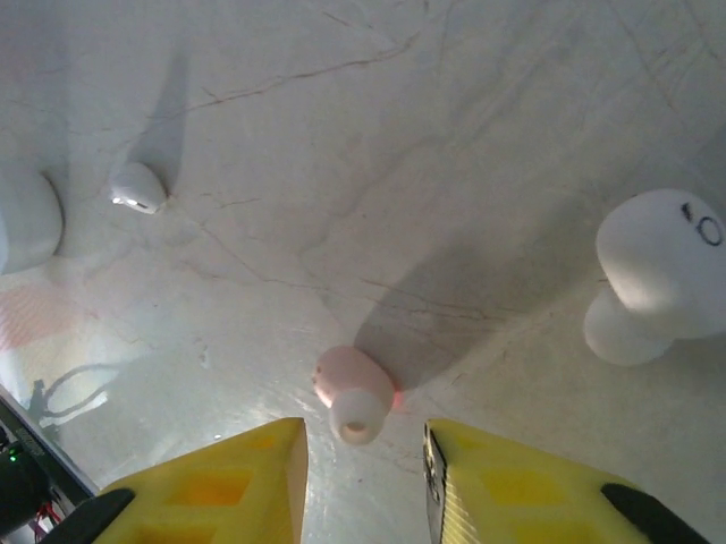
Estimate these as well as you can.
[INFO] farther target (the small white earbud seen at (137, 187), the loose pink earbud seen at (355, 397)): small white earbud
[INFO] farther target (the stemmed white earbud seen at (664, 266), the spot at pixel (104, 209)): spot at pixel (104, 209)
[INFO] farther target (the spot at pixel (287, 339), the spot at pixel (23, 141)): spot at pixel (23, 141)
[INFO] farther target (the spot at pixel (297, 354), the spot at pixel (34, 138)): spot at pixel (34, 138)
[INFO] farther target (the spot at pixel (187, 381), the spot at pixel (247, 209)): spot at pixel (187, 381)
